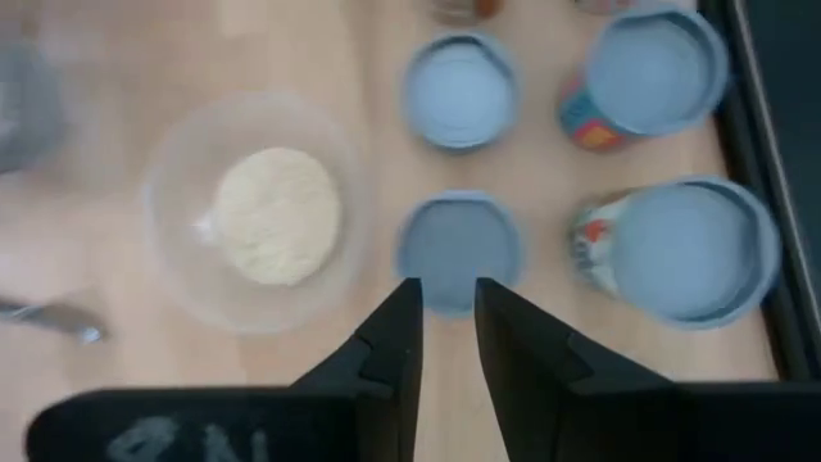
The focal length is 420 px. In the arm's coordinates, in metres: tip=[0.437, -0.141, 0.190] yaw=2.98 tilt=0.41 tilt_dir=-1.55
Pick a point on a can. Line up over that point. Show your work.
Can: at (457, 250)
Going straight down, the gripper lands at: (448, 278)
Error right in the image ~ 0.005 m
Error up in the image ~ 0.014 m
Image right, in the arm's axes = (cos(yaw), sin(yaw)) = (cos(2.98), sin(2.98)) = (-0.987, 0.161)
Image up, in the arm's axes = (-sin(yaw), cos(yaw)) = (-0.161, -0.987)
Move = error right * image right + error up * image up = 0.005 * (-0.987, 0.161) + 0.014 * (-0.161, -0.987) = (-0.007, -0.013) m
New position = tip + move = (0.437, -0.141) + (-0.007, -0.013) = (0.430, -0.154) m
Distance to move = sqrt((-0.007)**2 + (-0.013)**2) = 0.015 m
Already lined up (within 0.02 m)? 0.015 < 0.02, so yes
